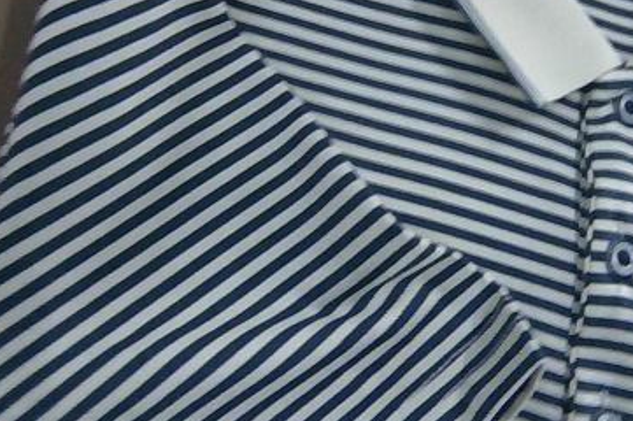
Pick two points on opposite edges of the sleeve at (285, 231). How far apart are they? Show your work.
Actual size ≈ 15.3 cm
Opposite edges: (6, 146), (514, 302)
Apparent size = √((514 - 6)² + (302 - 146)²) = 531 px
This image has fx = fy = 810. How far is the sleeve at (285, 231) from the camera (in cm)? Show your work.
Depth = focal length · actual size / apparent size = 810 · 15.3 / 531 = 23.3 cm
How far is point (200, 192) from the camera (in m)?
0.234
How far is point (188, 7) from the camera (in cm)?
24.2
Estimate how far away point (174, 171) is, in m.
0.233
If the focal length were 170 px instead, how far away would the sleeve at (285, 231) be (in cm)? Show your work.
Depth = focal length · actual size / apparent size = 170 · 15.3 / 531 = 4.9 cm
